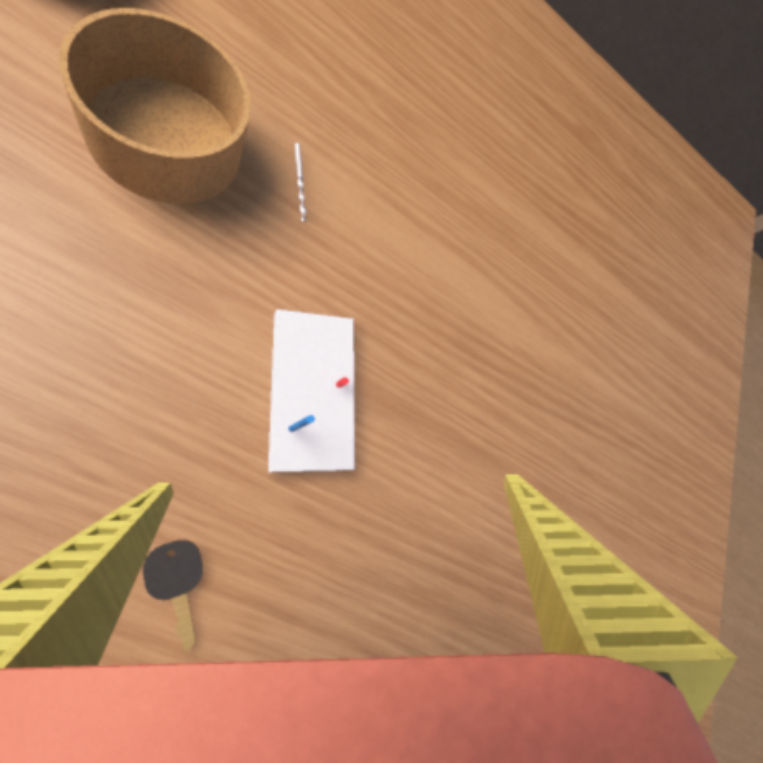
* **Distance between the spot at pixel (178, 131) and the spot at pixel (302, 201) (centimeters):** 8.3 cm
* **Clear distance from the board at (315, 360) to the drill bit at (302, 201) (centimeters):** 6.9 cm
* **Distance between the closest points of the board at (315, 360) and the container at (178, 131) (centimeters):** 8.3 cm
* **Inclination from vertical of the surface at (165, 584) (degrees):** 90 degrees
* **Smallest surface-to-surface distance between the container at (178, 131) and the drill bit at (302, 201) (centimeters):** 3.7 cm
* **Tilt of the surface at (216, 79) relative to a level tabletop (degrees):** 88 degrees
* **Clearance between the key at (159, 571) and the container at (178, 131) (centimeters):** 19.4 cm
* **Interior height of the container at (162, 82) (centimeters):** 4.1 cm
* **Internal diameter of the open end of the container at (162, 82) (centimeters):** 8.3 cm
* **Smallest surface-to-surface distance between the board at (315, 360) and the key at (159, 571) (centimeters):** 5.1 cm
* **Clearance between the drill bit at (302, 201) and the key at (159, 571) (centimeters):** 20.7 cm
